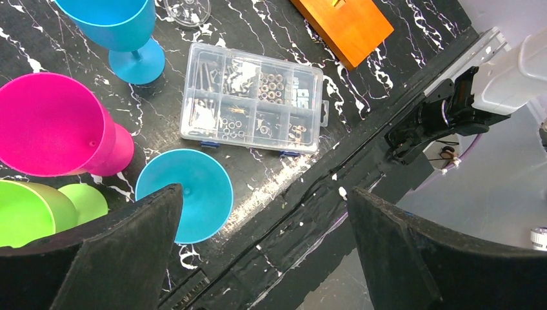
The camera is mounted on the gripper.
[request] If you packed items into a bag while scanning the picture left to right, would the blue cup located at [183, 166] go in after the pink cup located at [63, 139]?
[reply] Yes.
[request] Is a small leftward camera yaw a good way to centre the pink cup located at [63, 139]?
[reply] Yes.
